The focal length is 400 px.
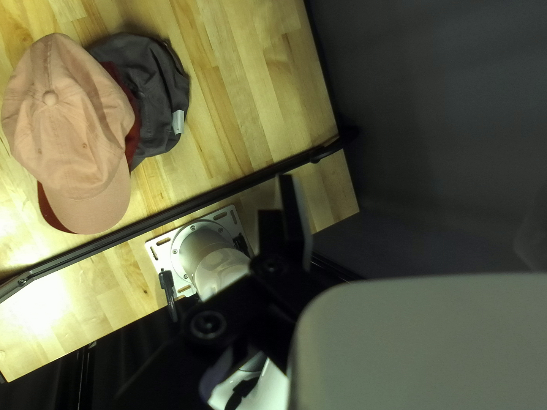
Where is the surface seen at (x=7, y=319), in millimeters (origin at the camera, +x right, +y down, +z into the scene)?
(-445, 192, 633)

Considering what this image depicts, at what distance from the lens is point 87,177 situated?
54.0 cm

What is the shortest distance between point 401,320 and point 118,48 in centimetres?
62.4

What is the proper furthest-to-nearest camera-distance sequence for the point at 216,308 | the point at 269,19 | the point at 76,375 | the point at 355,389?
the point at 76,375 > the point at 269,19 > the point at 216,308 > the point at 355,389

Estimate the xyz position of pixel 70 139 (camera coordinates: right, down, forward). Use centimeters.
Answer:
(-27.0, -8.7, 51.2)

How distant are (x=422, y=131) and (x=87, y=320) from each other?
650mm

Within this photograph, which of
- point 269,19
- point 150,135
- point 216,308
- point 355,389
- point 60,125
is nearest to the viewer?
point 355,389

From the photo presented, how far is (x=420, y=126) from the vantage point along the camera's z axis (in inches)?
25.60

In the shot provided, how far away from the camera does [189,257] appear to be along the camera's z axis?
0.63 m

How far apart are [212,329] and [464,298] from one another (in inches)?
2.02

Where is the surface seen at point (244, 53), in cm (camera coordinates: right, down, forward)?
(-5.4, -27.3, 72.2)

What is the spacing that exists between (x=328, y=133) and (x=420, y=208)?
0.749 feet

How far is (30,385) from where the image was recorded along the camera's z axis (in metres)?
0.93

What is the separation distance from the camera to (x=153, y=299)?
0.74m

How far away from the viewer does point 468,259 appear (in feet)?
2.24

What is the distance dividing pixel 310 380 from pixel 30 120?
22.05 inches

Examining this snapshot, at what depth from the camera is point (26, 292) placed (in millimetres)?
639

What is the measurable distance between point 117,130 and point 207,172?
0.720ft

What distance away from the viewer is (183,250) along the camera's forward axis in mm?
680

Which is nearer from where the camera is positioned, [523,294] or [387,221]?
[523,294]

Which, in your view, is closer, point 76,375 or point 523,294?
point 523,294

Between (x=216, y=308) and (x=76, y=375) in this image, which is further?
(x=76, y=375)

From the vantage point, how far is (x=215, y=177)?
73.8 cm
